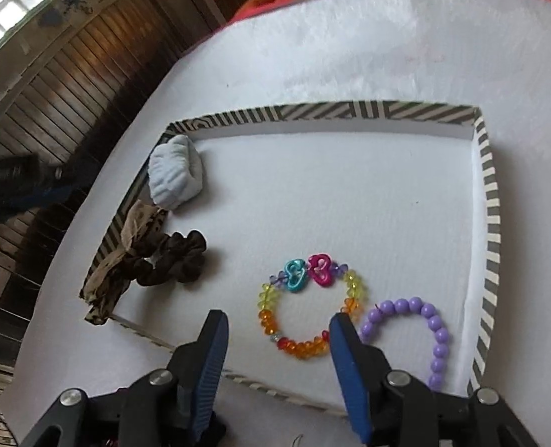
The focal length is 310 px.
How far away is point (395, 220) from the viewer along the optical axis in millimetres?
211

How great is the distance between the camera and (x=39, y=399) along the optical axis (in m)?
0.258

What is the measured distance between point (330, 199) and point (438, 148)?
104 mm

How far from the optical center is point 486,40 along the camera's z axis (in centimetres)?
22.7

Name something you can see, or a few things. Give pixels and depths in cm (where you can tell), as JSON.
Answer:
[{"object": "tan patterned scrunchie", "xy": [116, 269], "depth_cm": 24.0}, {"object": "dark brown scrunchie", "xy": [171, 264], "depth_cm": 24.7}, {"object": "striped-rim tray", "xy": [489, 219], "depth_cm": 16.0}, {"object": "multicoloured bead bracelet", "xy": [312, 311]}]

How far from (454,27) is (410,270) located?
0.906 feet

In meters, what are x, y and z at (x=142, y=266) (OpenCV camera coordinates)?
(-0.115, 0.036, 0.247)

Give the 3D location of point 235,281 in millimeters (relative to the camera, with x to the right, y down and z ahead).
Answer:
(-31, 45, 236)

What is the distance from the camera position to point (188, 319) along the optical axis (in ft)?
0.773

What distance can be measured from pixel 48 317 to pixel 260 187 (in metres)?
0.339

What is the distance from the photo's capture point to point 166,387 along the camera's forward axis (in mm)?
70

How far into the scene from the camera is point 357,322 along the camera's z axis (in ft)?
0.602

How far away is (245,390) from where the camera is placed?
0.624ft

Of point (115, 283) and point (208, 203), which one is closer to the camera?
point (115, 283)

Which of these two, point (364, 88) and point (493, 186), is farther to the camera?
point (364, 88)

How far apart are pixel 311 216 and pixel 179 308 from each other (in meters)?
0.133

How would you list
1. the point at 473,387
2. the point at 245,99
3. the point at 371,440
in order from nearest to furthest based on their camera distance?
the point at 371,440 < the point at 473,387 < the point at 245,99

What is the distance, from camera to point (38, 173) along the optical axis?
0.426 feet
